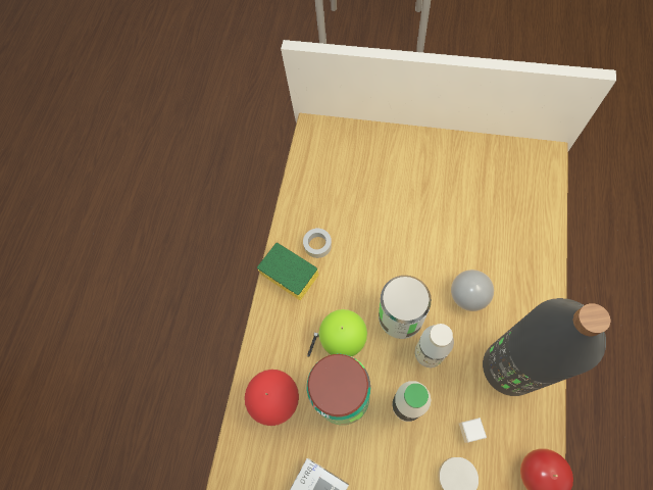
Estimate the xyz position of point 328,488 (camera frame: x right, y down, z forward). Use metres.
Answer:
(0.002, 0.348, 0.718)

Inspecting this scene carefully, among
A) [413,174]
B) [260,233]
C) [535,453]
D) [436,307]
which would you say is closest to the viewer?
[535,453]

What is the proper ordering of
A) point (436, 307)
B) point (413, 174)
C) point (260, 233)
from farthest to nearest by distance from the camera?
point (260, 233) > point (413, 174) > point (436, 307)

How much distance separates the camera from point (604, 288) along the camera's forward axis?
1.715 m

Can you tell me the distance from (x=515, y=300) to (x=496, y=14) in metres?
1.820

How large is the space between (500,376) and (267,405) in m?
0.335

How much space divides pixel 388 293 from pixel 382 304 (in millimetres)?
19

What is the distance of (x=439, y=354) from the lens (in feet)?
2.319

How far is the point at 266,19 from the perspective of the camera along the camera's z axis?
90.28 inches

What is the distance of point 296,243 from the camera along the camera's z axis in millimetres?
897

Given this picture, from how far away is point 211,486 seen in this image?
75.5cm

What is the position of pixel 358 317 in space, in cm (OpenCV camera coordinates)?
(5.0, 11.3, 78.1)

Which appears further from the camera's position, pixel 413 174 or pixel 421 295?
pixel 413 174

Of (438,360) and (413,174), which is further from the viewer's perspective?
(413,174)

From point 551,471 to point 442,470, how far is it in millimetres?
146

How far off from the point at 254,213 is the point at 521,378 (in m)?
1.399

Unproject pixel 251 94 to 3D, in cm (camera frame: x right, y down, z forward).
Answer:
(-31.9, -63.9, 213.6)

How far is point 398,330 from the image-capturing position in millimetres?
764

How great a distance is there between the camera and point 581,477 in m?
1.502

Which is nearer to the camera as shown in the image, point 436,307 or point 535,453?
point 535,453

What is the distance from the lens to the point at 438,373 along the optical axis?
0.795 meters

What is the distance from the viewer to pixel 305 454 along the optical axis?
2.502ft

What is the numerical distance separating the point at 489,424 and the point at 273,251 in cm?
43.5
